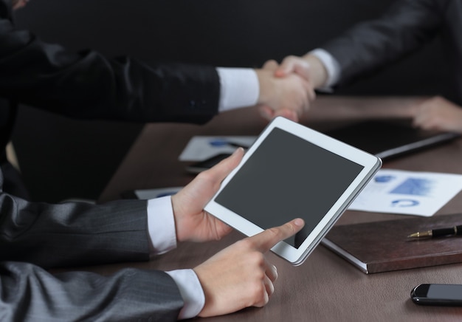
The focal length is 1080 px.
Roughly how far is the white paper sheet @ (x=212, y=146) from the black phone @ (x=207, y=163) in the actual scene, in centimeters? 16.4 cm
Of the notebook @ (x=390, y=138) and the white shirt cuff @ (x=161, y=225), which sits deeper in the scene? the notebook
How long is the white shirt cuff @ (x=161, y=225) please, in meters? 0.090 m
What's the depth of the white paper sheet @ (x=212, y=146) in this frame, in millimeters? 2254 mm
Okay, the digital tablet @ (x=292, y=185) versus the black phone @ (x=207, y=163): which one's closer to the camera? the digital tablet
